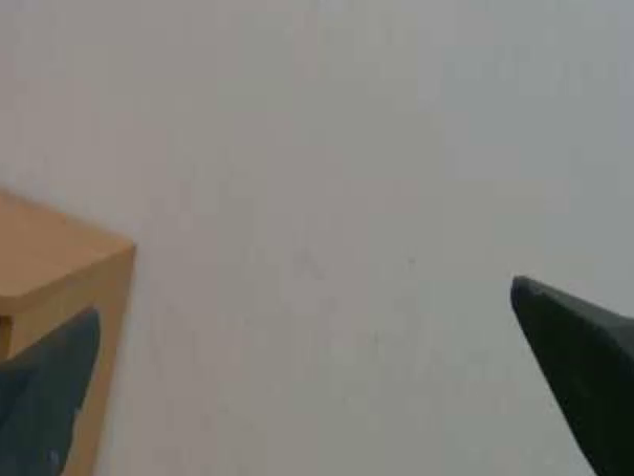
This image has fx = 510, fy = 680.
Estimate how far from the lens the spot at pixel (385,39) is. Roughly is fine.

732 millimetres

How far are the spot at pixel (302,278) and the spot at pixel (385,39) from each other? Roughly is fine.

279 millimetres

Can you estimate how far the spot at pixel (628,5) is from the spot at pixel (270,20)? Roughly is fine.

493 millimetres

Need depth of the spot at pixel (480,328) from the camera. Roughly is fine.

783 millimetres

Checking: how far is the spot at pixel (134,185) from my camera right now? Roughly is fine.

727 millimetres

